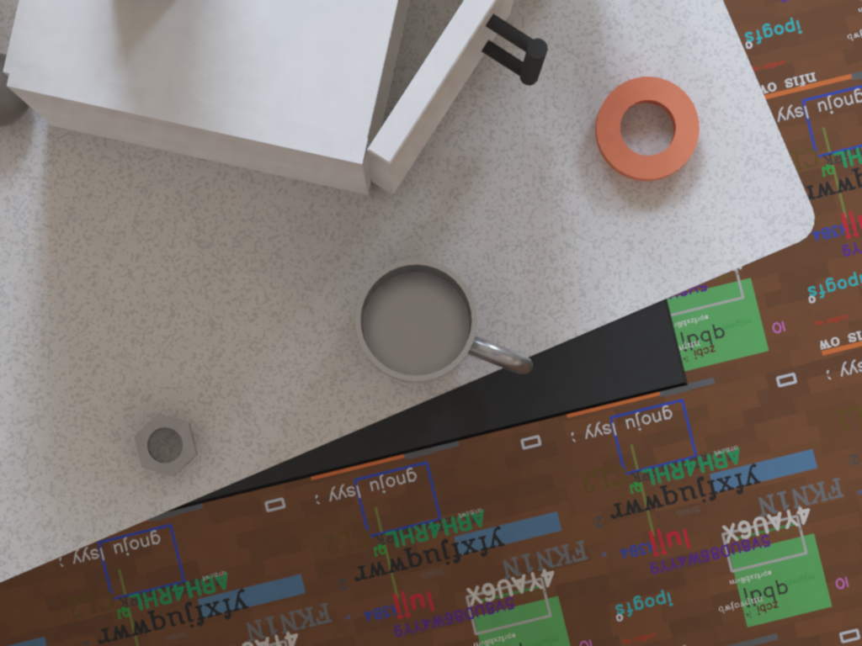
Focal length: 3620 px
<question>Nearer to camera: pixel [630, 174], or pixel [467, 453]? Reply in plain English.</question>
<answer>Pixel [630, 174], by the look of it.</answer>
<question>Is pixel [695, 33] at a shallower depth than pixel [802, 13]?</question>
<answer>yes</answer>
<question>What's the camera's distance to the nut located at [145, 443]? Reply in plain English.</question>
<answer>Roughly 2.07 meters.</answer>
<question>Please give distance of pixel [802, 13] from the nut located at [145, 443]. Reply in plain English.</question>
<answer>~0.91 meters</answer>
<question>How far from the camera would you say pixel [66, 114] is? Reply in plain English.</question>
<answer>Somewhere near 1.98 meters.</answer>
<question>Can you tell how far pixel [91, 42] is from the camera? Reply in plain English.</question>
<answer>Depth: 1.87 meters.</answer>
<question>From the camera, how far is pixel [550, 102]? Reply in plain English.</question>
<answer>The depth is 2.10 meters.</answer>
